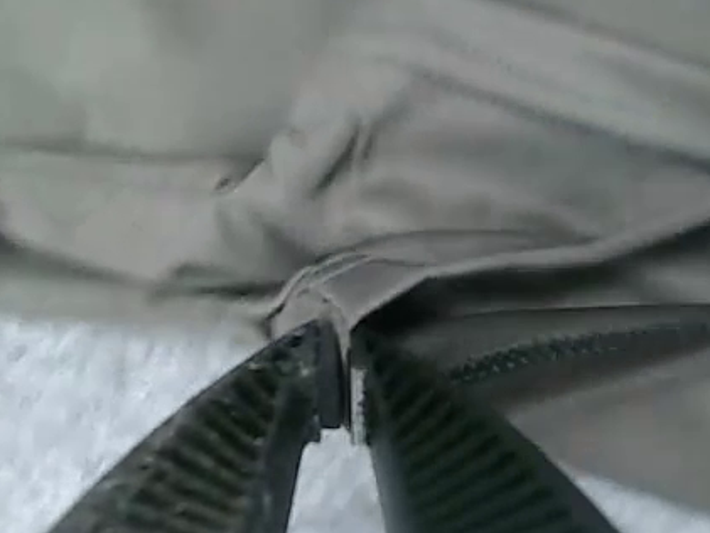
(1) Tell me the distance from the viewpoint to the surface at (535,80). Report lengths in millimetres.
Solution: Around 144 mm.
(2) Tell me: the surface at (604,481) or the surface at (171,19), which is nearer the camera?
Solution: The surface at (171,19).
(3) which one closer to camera, the surface at (328,489) or the surface at (614,46)?
Solution: The surface at (614,46).
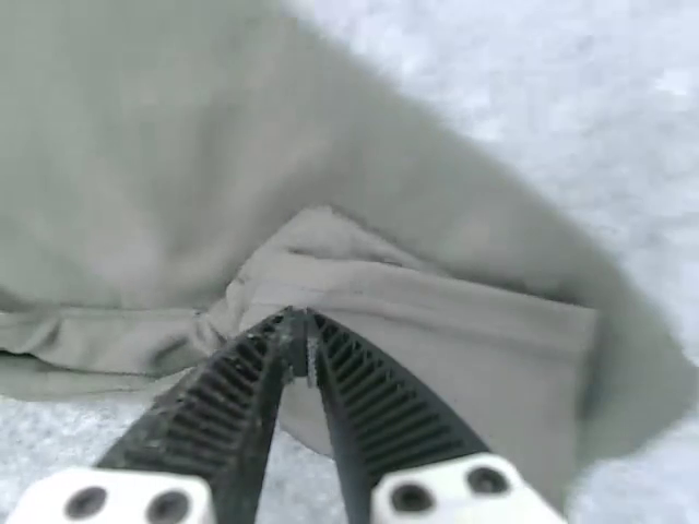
(4) Tell me the distance from the viewpoint to the surface at (106,33). Report lengths in millimetres.
Solution: Around 151 mm.
(5) Tell me: the surface at (498,114) or the surface at (447,471), which is nearer the camera?
Solution: The surface at (447,471).
(6) which one closer to camera, the surface at (66,270) or the surface at (369,481)?
Solution: The surface at (369,481).
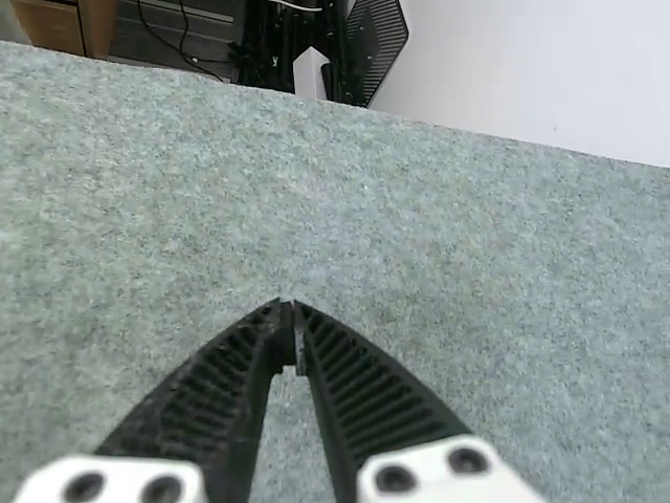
(7) Tell me the distance from the viewpoint to the surface at (176,90). Report lengths in millimetres.
Solution: Around 252 mm.
(8) Tell me: the surface at (184,39) or the surface at (176,356), which is nearer the camera?
Solution: The surface at (176,356).
(9) which one closer to camera, the surface at (124,439) or the surface at (449,351)?
Solution: The surface at (124,439).
